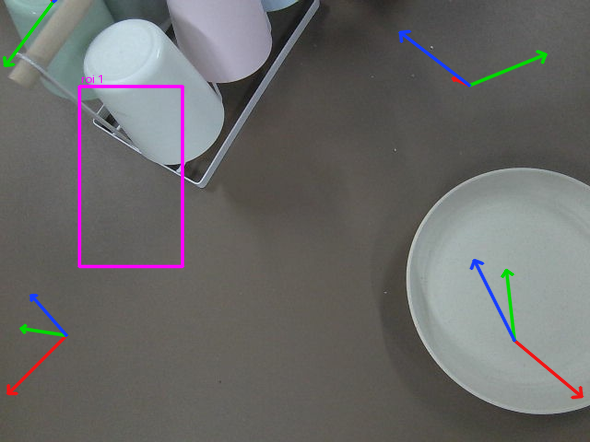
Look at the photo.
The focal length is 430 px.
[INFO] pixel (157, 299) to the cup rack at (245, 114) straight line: 19.5 cm
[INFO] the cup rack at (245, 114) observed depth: 41.7 cm
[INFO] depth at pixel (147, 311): 40.0 cm
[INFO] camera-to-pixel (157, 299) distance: 40.1 cm
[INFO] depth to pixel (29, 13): 28.5 cm
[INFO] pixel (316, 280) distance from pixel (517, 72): 27.4 cm
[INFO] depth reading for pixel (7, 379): 40.1 cm
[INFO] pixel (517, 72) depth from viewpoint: 40.5 cm
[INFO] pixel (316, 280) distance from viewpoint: 39.1 cm
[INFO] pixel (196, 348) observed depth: 39.0 cm
